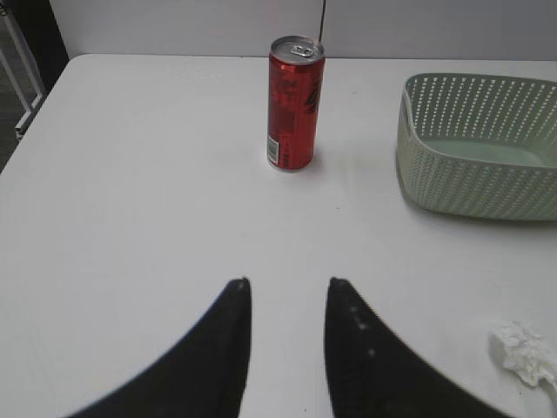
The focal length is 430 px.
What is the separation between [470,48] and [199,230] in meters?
0.574

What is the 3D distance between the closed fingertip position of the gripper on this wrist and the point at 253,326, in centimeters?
27.5

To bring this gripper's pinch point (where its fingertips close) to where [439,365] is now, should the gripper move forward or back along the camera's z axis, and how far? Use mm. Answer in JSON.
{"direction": "forward", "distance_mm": 238}

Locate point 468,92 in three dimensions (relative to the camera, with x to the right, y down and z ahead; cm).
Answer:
(23.4, -13.0, 53.6)

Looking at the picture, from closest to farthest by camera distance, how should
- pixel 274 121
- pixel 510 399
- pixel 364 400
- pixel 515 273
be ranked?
pixel 364 400
pixel 510 399
pixel 515 273
pixel 274 121

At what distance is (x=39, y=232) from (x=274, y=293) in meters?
0.258

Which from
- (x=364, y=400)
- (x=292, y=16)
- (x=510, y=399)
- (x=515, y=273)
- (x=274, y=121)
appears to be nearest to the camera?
(x=364, y=400)

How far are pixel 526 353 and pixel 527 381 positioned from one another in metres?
0.021

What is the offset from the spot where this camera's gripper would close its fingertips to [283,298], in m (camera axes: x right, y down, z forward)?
(0.000, 0.062, 0.281)

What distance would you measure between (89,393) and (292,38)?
373mm

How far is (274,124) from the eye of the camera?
1.587 feet

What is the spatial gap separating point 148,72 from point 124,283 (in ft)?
1.284

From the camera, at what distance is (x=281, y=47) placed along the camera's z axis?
0.435 metres

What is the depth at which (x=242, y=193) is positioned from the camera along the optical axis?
0.495 metres

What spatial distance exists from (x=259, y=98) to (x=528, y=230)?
386mm

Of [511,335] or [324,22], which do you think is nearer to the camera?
[511,335]

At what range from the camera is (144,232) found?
1.493ft

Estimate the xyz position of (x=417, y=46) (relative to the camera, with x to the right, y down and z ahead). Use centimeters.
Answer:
(23.1, -25.6, 73.0)

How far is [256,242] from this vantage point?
1.463 feet

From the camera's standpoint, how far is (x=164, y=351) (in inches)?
14.34

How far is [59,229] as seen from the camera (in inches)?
17.96

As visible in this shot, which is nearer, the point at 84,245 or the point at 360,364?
the point at 360,364

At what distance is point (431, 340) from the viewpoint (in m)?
0.374

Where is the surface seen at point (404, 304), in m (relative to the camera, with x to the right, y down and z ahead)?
(0.114, 0.099, 0.397)

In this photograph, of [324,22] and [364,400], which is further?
[324,22]

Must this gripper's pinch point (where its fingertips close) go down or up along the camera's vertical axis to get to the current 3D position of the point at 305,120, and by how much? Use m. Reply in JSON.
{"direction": "up", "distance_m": 0.117}

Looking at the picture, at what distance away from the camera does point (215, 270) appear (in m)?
0.422
